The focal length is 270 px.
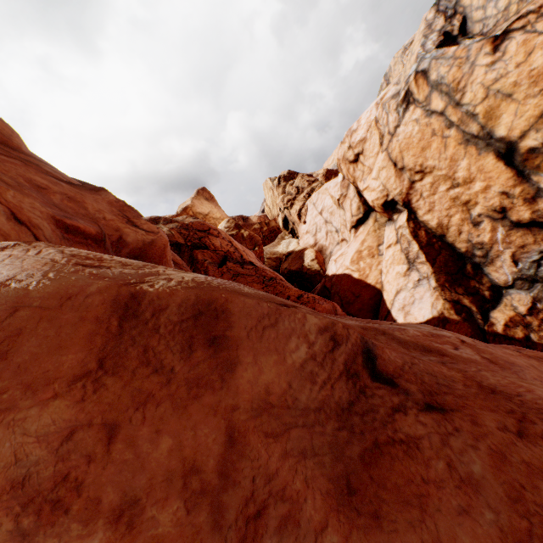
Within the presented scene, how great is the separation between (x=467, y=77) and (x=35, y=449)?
1935 centimetres

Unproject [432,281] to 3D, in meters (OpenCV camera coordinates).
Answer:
(9.58, 0.58, 16.17)

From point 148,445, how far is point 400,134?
2035 cm

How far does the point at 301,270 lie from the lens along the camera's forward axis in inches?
1668

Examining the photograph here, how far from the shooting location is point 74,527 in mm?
1302

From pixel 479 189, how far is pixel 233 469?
18371 millimetres

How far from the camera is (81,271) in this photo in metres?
2.06

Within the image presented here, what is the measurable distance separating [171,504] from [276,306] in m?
1.44

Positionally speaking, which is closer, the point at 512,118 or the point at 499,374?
the point at 499,374

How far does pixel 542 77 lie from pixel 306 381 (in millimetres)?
17249

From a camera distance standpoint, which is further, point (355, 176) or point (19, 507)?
point (355, 176)

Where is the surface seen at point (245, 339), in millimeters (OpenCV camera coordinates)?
(-203, 536, 2129)

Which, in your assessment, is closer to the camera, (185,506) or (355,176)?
(185,506)

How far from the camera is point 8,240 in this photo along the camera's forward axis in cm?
488

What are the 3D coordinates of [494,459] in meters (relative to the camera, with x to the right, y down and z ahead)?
(1.96, 1.65, 2.38)

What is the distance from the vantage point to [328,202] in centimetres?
4097

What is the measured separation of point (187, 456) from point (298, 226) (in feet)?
159

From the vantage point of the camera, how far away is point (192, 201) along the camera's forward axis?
5522 centimetres

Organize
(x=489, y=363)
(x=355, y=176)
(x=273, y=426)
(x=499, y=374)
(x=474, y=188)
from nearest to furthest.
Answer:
(x=273, y=426), (x=499, y=374), (x=489, y=363), (x=474, y=188), (x=355, y=176)

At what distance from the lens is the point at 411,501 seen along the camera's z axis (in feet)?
6.41

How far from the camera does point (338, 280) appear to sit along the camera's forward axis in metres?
23.5

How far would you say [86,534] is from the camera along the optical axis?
1314 mm

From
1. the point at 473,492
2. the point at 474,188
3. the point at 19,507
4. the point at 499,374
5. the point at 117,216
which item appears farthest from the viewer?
the point at 474,188
